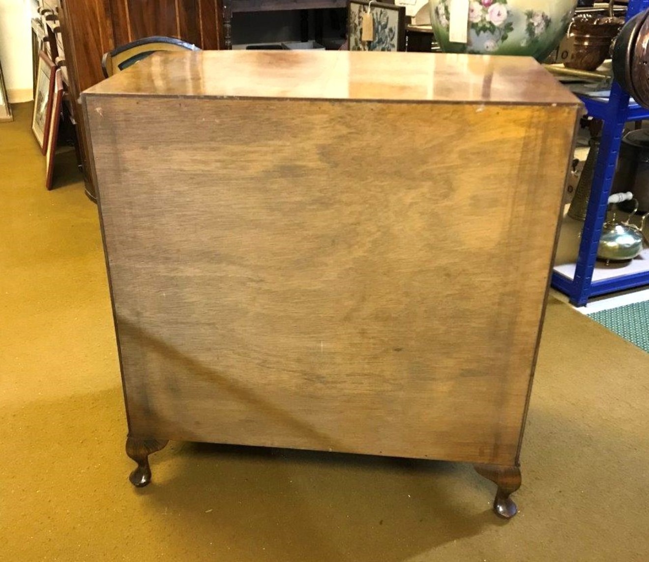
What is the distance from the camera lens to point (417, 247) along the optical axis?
976mm

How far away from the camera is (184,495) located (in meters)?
1.24

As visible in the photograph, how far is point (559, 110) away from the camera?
87 cm

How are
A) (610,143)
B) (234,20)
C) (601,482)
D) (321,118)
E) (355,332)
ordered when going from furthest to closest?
(234,20) > (610,143) > (601,482) > (355,332) > (321,118)

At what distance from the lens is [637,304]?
6.26 ft

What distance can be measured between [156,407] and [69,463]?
11.6 inches

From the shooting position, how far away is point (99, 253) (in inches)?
86.3

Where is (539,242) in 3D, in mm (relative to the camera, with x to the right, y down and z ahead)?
(321, -57, 963)

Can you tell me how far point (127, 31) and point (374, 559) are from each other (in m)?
1.97

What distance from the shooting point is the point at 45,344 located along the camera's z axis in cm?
170

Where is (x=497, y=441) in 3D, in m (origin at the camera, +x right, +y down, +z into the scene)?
(0.31, 0.29, 1.15)

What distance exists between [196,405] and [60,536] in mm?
333

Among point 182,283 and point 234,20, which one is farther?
point 234,20

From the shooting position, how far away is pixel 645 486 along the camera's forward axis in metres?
1.27

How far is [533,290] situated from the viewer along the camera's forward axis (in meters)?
1.00

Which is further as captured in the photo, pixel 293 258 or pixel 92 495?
pixel 92 495

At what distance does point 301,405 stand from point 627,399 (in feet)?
2.72

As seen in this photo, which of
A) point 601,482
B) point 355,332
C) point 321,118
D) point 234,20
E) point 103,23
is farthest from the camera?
point 234,20

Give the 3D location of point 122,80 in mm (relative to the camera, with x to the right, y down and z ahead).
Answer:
(-311, -308, 991)

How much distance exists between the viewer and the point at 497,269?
0.99 metres

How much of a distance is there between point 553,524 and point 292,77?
922 millimetres

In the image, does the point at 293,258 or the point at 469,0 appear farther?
the point at 469,0

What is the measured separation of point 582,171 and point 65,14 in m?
1.93
